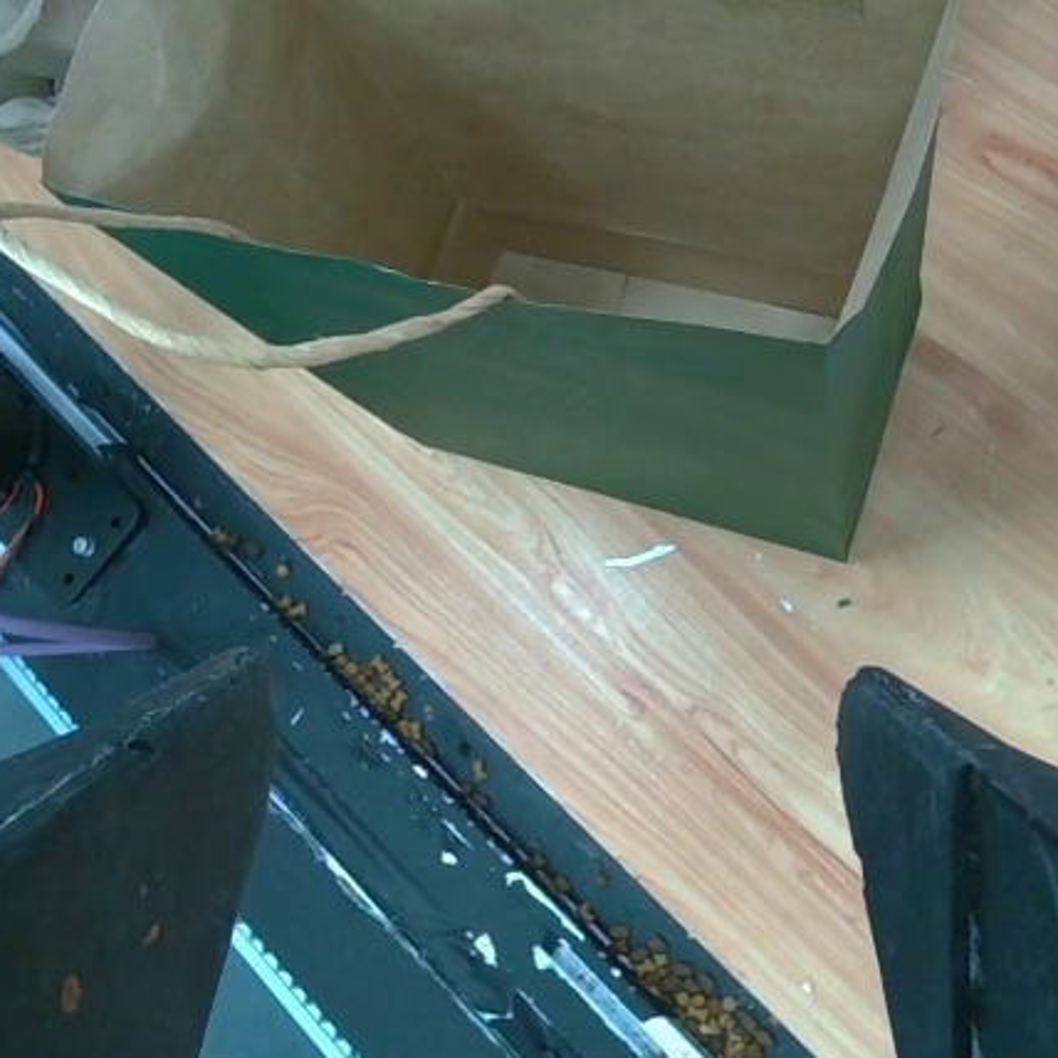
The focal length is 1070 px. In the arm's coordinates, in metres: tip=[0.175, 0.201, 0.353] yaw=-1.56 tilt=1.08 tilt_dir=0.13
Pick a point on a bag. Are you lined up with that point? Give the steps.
Bag: at (530, 181)
Spot straight below the gripper: (759, 724)
Error right in the picture ≈ -0.079 m
Error up in the picture ≈ 0.223 m
Picture right, in the arm's axes = (cos(yaw), sin(yaw)) = (cos(-1.56), sin(-1.56)) = (0.011, -1.000)
Picture up, in the arm's axes = (-sin(yaw), cos(yaw)) = (1.000, 0.011)
Move = error right × picture right + error up × picture up = -0.079 × (0.011, -1.000) + 0.223 × (1.000, 0.011) = (0.222, 0.081) m
New position = tip + move = (0.175, 0.201) + (0.222, 0.081) = (0.397, 0.282) m
Distance to move = √(0.222² + 0.081²) = 0.236 m
Lined up (within 0.02 m)? 0.236 ≥ 0.02, so no
